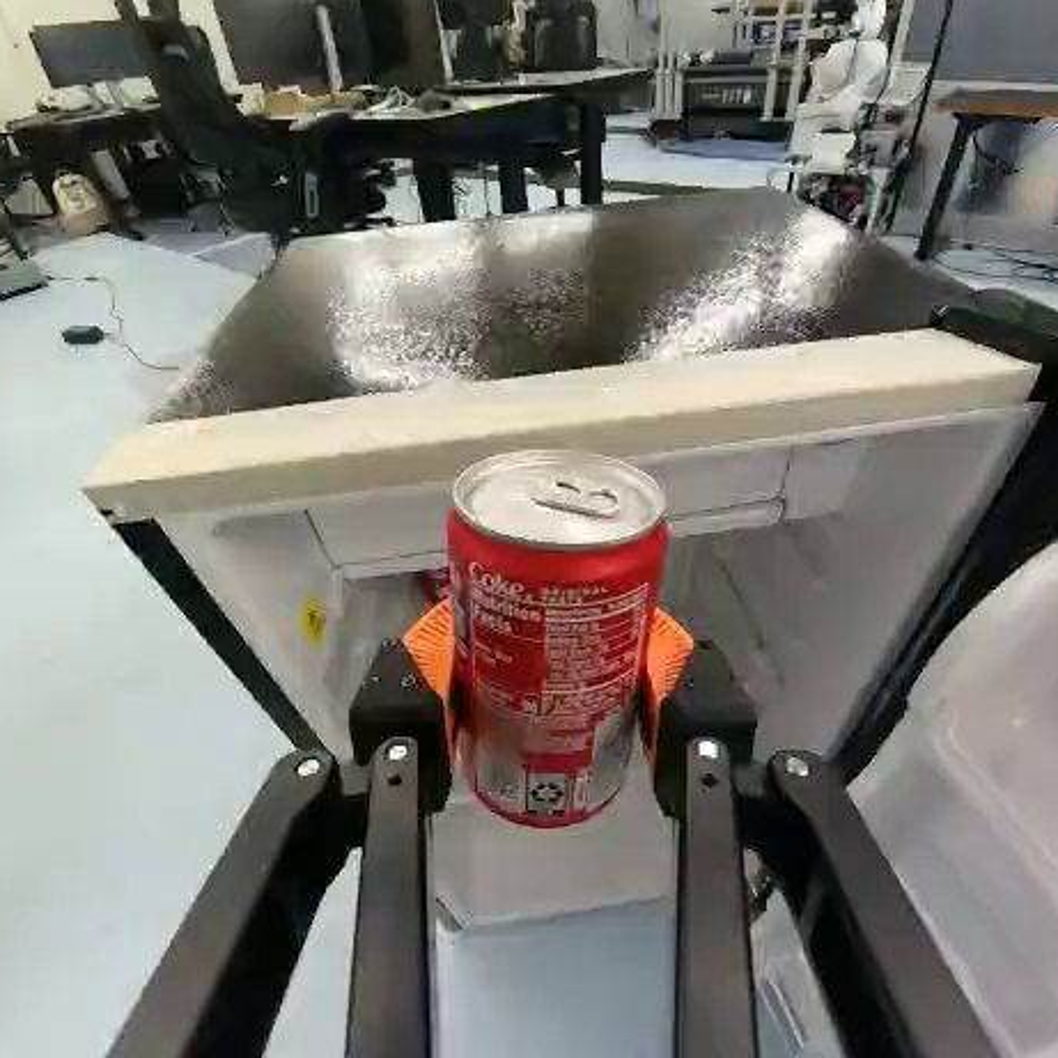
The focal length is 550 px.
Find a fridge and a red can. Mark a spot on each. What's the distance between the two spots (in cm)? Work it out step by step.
Fridge: pixel (969, 563), depth ≈ 32.0 cm
Red can: pixel (556, 531), depth ≈ 13.1 cm
Gap across the image ≈ 24.7 cm
Depth gap = 32.0 - 13.1 = 18.9 cm
Total distance = sqrt(gap across the image^2 + depth gap^2) = sqrt(24.7^2 + 18.9^2) = 31.1 cm
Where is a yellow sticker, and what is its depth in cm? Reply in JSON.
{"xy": [310, 616], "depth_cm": 36.7}
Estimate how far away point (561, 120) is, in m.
1.74
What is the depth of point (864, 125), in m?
2.39
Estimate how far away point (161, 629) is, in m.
1.20
